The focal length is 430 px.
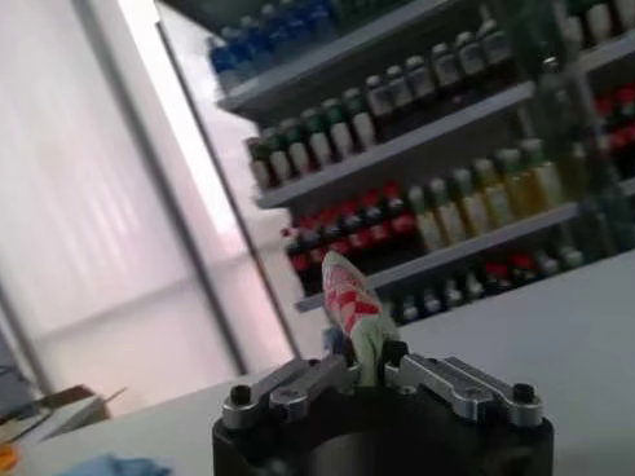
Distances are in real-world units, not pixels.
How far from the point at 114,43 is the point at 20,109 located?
61.9cm

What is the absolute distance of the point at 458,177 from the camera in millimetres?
1220

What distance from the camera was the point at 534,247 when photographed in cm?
135.3

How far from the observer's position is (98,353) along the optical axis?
2377mm

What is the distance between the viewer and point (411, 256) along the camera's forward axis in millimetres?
1276

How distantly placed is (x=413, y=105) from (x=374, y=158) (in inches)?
7.47

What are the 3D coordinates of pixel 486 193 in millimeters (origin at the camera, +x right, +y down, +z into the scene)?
(488, -128, 1201)

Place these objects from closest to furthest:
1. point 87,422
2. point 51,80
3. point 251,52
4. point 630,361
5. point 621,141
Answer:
point 630,361
point 87,422
point 621,141
point 251,52
point 51,80

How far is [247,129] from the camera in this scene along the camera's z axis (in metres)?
1.880

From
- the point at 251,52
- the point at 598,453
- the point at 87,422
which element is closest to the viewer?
the point at 598,453

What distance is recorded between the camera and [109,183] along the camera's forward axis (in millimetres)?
2162

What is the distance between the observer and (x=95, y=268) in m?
2.278

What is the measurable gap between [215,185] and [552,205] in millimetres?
1455

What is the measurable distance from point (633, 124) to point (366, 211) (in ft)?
2.496

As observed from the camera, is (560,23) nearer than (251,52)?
Yes

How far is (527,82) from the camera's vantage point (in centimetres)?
111.4

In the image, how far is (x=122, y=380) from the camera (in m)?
2.371

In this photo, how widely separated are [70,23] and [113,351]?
5.342 feet

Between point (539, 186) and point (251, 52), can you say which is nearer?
point (539, 186)

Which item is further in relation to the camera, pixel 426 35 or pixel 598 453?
pixel 426 35

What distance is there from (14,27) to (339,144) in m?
1.852

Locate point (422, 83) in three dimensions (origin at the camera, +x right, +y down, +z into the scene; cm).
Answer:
(30.3, -44.5, 121.8)

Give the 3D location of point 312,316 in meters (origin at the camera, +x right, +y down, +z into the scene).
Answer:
(-0.020, 0.345, 1.884)
